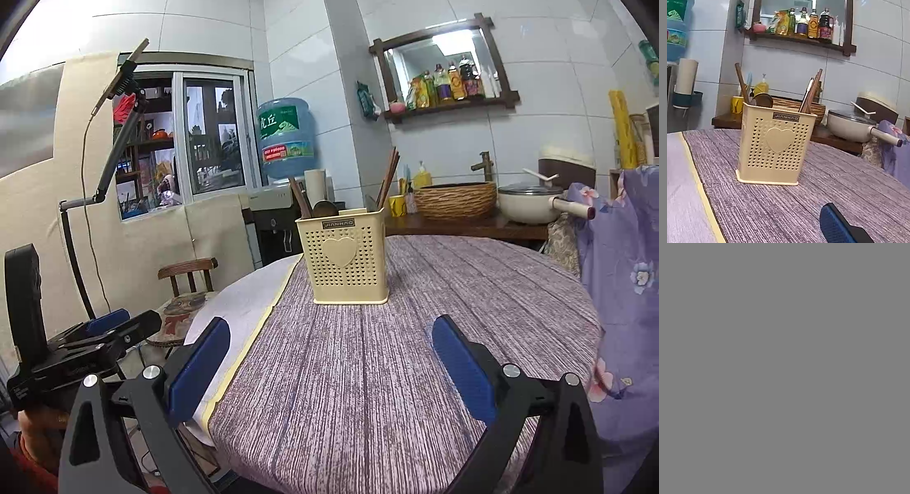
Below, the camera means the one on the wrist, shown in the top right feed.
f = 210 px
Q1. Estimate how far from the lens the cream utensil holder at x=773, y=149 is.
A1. 0.4m

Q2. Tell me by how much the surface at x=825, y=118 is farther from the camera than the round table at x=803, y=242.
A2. 1.2m

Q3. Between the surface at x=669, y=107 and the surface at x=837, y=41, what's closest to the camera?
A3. the surface at x=669, y=107

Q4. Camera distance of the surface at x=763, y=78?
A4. 1.4m

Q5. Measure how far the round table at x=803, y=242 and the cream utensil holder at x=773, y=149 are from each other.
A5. 0.2m

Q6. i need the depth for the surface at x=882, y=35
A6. 1.4m

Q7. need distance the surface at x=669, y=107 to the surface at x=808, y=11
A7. 1.1m

